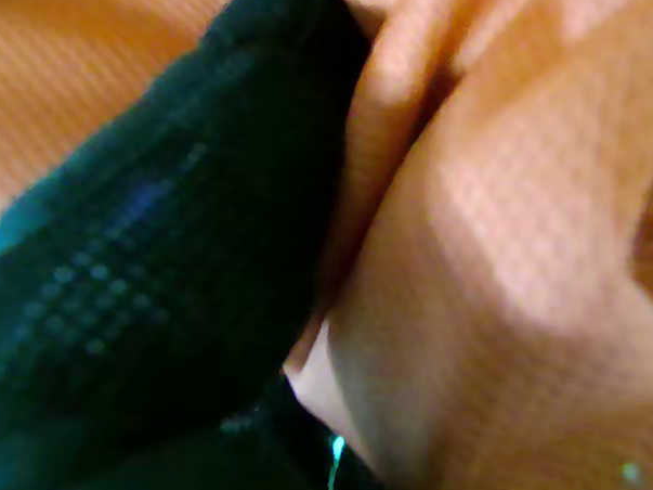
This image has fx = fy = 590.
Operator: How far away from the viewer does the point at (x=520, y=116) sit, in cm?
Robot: 5.7 centimetres or so.
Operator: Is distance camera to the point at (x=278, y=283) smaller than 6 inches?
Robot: Yes.
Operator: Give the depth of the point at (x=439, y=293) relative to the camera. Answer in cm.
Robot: Approximately 6.4 centimetres.
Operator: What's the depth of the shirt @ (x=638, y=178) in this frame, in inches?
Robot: Roughly 2.1 inches from the viewpoint.
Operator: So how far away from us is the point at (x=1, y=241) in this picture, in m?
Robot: That's 0.060 metres.
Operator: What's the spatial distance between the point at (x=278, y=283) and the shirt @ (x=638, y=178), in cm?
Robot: roughly 3.9 centimetres
